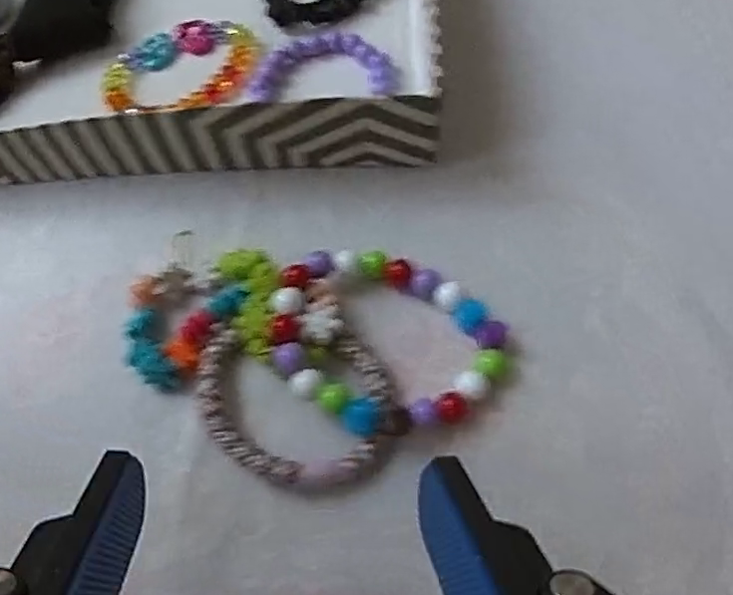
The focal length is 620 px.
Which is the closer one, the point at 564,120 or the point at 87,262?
the point at 87,262

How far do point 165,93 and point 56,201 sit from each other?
0.228ft

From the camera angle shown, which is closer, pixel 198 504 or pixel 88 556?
pixel 88 556

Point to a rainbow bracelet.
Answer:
(179, 67)

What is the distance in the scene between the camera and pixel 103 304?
0.673ft

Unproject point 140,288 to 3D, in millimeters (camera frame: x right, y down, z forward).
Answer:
(-76, -3, 196)

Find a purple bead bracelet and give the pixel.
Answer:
(324,61)

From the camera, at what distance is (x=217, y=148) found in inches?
8.47

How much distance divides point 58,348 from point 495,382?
150 mm

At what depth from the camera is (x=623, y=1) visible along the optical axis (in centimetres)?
27.8

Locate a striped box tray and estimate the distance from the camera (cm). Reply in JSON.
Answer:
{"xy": [202, 142], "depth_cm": 21.1}

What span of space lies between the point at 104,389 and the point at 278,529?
0.076 metres

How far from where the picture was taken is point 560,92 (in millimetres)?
244

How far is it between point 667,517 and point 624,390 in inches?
1.68

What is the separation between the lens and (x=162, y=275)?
19.9 cm

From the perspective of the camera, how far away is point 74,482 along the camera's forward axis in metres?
0.174

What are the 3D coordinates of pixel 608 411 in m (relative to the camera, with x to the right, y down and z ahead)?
(0.077, 0.035, 0.179)

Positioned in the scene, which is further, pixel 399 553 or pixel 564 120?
pixel 564 120

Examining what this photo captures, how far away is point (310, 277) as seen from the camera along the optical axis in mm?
191

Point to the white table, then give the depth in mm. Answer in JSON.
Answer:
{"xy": [702, 326], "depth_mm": 190}

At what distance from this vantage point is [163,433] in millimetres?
181
